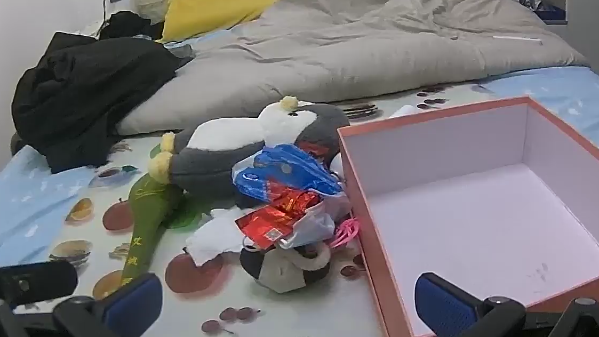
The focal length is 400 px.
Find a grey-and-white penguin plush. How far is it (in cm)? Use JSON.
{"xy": [195, 159], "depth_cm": 58.8}
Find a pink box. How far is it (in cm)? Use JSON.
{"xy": [494, 197], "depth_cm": 52.1}
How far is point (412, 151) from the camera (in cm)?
55.2
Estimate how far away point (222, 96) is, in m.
0.856
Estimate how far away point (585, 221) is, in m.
0.418
